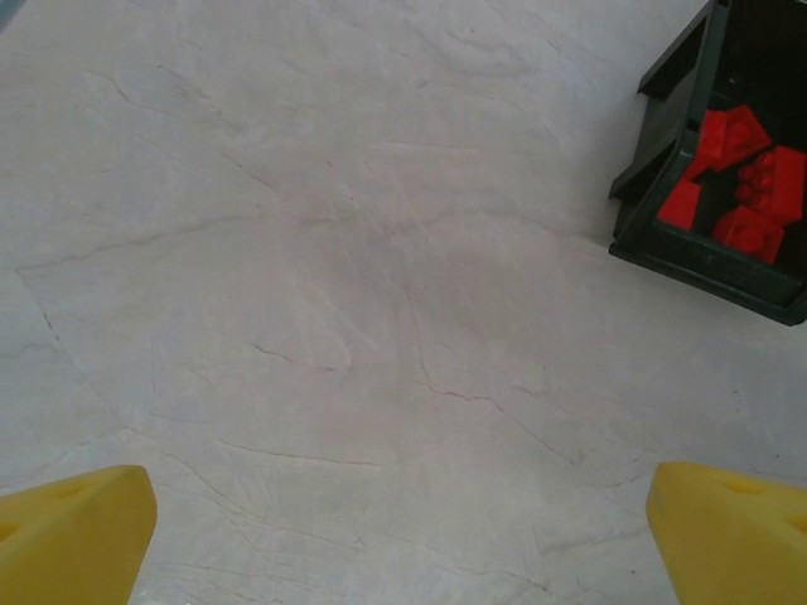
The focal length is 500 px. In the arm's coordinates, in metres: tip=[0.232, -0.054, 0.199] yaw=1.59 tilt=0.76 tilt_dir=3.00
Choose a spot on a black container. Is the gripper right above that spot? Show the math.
Black container: at (740, 56)
Where the gripper would land: (347, 467)
Error right in the image ≈ 0.254 m
Error up in the image ≈ 0.258 m
Image right, in the arm's axes = (cos(yaw), sin(yaw)) = (cos(1.59), sin(1.59)) = (-0.019, 1.000)
Image up, in the arm's axes = (-sin(yaw), cos(yaw)) = (-1.000, -0.019)
Move = error right × image right + error up × image up = 0.254 × (-0.019, 1.000) + 0.258 × (-1.000, -0.019) = (-0.263, 0.249) m
New position = tip + move = (0.232, -0.054) + (-0.263, 0.249) = (-0.031, 0.195) m
Length of the move = √((-0.263)² + 0.249²) = 0.362 m
Lined up (within 0.02 m)? 0.362 ≥ 0.02, so no
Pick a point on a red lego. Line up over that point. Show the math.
Red lego: at (772, 189)
Where the gripper would land: (347, 467)
Error right in the image ≈ 0.259 m
Error up in the image ≈ 0.163 m
Image right, in the arm's axes = (cos(yaw), sin(yaw)) = (cos(1.59), sin(1.59)) = (-0.019, 1.000)
Image up, in the arm's axes = (-sin(yaw), cos(yaw)) = (-1.000, -0.019)
Move = error right × image right + error up × image up = 0.259 × (-0.019, 1.000) + 0.163 × (-1.000, -0.019) = (-0.168, 0.256) m
New position = tip + move = (0.232, -0.054) + (-0.168, 0.256) = (0.064, 0.202) m
Length of the move = √((-0.168)² + 0.256²) = 0.306 m
Lined up before the move (within 0.02 m)? 0.306 ≥ 0.02, so no
